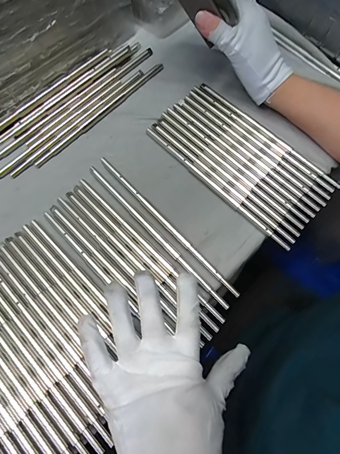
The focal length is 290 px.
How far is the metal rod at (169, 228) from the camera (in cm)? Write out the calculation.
Opposite edges: (91, 167), (228, 304)
Physical size ≈ 20.7 cm
Size in pixels = √((228 − 91)² + (304 − 167)²) = 194 px
Depth = focal length × physical size / size in pixels = 290 × 20.7 / 194 = 30.9 cm
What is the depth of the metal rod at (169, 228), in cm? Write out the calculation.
Opposite edges: (101, 159), (237, 296)
Physical size ≈ 20.9 cm
Size in pixels = √((237 − 101)² + (296 − 159)²) = 193 px
Depth = focal length × physical size / size in pixels = 290 × 20.9 / 193 = 31.4 cm
